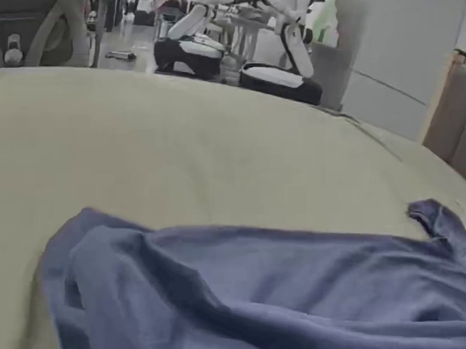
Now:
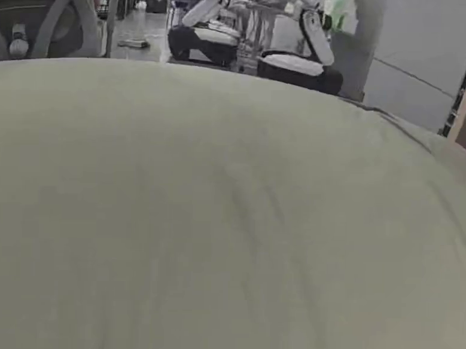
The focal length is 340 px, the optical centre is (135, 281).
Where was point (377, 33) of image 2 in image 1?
[357, 46]
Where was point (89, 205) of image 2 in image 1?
[80, 182]
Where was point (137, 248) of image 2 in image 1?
[117, 210]
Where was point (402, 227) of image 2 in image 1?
[346, 206]
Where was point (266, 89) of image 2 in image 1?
[243, 99]
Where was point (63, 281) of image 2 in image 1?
[60, 230]
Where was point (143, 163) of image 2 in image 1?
[124, 153]
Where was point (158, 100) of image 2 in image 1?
[139, 106]
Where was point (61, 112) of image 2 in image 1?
[56, 113]
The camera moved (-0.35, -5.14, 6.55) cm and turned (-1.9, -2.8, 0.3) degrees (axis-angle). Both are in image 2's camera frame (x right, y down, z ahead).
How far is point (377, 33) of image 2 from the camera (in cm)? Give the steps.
In image 1: (357, 46)
Lens distortion: too large to triangulate
Estimated depth ≈ 181.8 cm
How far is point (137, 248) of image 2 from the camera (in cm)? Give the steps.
In image 1: (117, 210)
Lens distortion: small
Without the rotation = (117, 210) rotated by (1.9, 2.8, -0.3) degrees = (133, 198)
Parallax in y = 198 − 248 = -50 px
Pixels from centre = 198 − 281 = -83 px
Depth = (focal length × move down − pixels from centre × move ahead) / parallax = (340 × (-5.14) − (-83) × 6.55) / (-50) = (-1747.6 − (-543.65)) / (-50) = -1203.95 / (-50) = 24.1 cm
